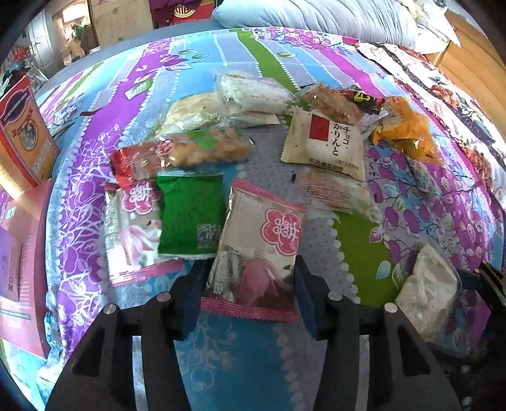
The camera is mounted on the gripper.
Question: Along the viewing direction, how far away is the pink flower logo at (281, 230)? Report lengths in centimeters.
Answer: 11.8

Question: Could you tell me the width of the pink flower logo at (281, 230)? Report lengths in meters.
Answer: 0.026

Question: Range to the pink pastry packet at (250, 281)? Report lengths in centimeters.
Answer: 10.3

